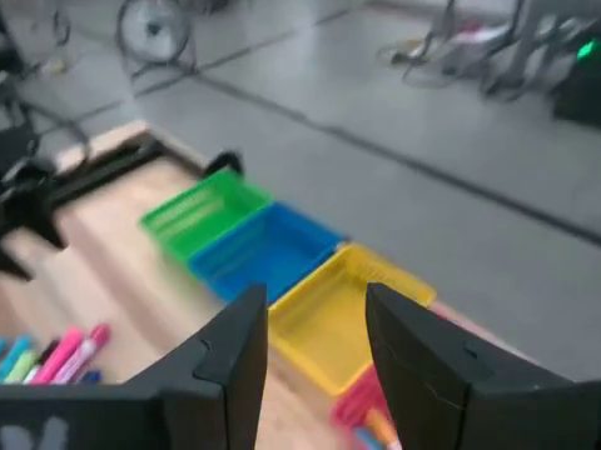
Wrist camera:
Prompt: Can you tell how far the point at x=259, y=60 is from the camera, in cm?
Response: The camera is 338.0 cm from the point at x=259, y=60.

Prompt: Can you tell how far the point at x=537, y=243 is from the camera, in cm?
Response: The camera is 170.1 cm from the point at x=537, y=243.

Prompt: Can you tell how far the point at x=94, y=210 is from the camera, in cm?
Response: The camera is 64.4 cm from the point at x=94, y=210.

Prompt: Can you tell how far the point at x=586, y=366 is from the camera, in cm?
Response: The camera is 130.3 cm from the point at x=586, y=366.

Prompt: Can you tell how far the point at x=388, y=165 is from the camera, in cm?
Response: The camera is 217.2 cm from the point at x=388, y=165.

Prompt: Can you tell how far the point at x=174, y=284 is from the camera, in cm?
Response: The camera is 52.2 cm from the point at x=174, y=284.

